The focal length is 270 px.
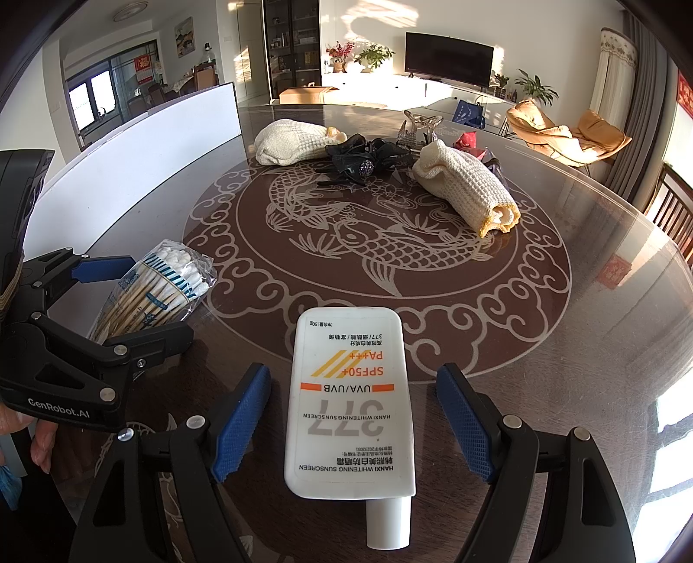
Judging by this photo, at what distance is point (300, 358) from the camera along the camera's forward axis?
10.5 centimetres

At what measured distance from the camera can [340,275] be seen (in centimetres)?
15.5

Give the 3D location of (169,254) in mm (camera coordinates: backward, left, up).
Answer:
(-133, 110, 26)

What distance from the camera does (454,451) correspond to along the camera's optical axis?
0.10 metres

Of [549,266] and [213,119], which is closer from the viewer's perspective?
[549,266]

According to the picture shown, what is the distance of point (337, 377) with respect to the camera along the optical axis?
101 mm

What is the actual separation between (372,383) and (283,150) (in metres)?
0.23

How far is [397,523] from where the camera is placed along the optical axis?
6.8 centimetres

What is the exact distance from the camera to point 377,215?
0.19 m

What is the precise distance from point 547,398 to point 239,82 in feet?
15.61

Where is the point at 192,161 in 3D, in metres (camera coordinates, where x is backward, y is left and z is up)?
(-0.293, 0.226, 0.194)

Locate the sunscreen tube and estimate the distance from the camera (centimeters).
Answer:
(351,399), 9.5 centimeters

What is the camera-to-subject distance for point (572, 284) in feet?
0.49

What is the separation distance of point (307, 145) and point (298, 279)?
0.16 metres

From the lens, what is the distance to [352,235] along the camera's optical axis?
17.8cm

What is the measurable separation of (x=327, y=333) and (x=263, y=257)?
0.08 metres

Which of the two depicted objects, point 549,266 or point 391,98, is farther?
point 391,98
